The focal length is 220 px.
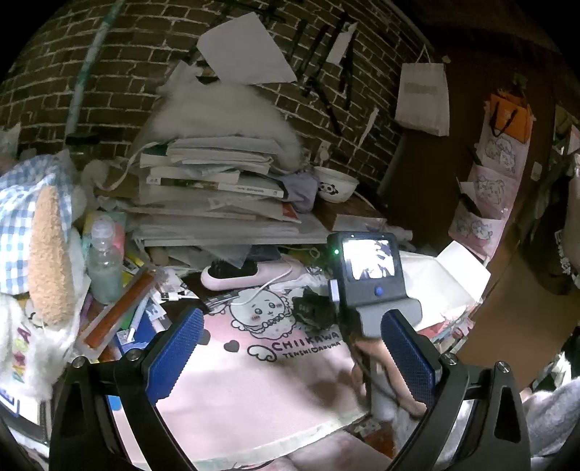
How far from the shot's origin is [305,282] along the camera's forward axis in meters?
0.43

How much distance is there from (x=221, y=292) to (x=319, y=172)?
1.058 ft

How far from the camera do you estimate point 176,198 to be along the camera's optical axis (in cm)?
33.5

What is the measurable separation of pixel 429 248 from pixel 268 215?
2.006 ft

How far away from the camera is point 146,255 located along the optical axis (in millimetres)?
305

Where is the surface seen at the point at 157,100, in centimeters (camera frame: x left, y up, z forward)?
(35.5, 39.5, 42.3)

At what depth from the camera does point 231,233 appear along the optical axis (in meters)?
0.36

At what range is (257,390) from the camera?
0.720 ft

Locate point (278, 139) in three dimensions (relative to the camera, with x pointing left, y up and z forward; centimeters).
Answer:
(2.5, 25.1, 47.8)

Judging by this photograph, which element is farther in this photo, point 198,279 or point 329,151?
point 329,151

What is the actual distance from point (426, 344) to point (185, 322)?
0.359 feet

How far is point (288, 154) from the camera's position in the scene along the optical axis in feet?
1.66

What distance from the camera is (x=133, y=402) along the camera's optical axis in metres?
0.04

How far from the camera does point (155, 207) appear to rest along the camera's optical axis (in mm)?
319

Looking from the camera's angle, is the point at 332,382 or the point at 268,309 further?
the point at 268,309

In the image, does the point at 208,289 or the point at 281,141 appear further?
the point at 281,141

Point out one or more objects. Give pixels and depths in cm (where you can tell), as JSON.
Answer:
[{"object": "panda bowl", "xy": [335, 184], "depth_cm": 46.3}, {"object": "white container", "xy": [450, 279], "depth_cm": 37.8}, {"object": "pink cartoon-print mat", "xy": [254, 384], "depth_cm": 22.5}, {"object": "plush toy", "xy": [44, 253]}, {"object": "bottle", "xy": [103, 264], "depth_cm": 18.6}, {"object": "white cable", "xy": [255, 294]}]

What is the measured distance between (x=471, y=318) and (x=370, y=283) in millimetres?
642
